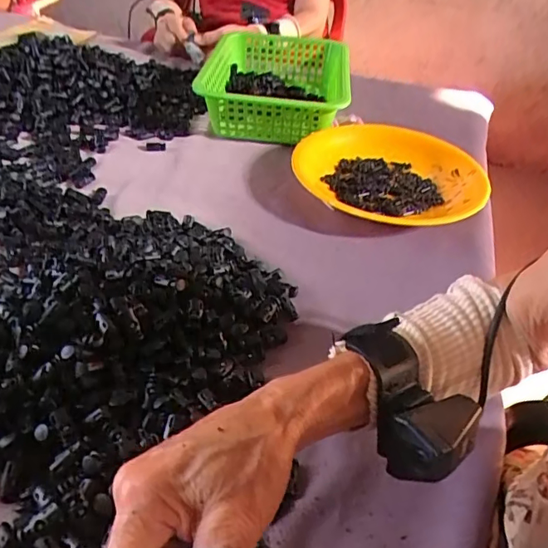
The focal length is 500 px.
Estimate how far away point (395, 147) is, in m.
0.643
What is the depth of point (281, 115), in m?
0.788
